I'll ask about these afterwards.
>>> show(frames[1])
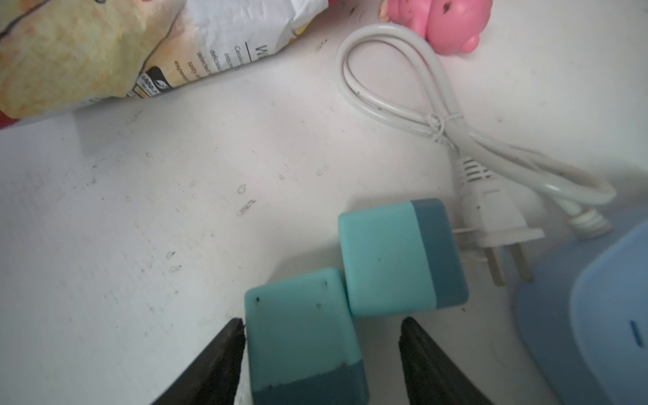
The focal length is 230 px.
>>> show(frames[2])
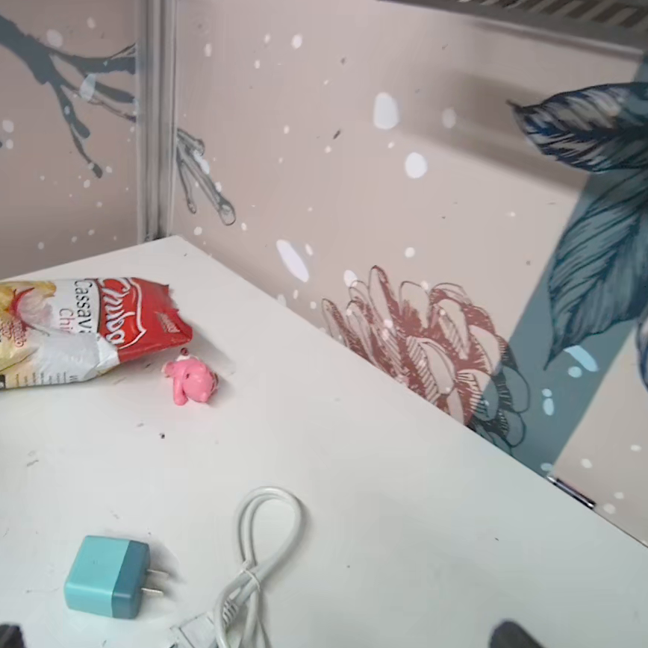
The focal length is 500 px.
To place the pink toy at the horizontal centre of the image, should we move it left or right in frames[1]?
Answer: left
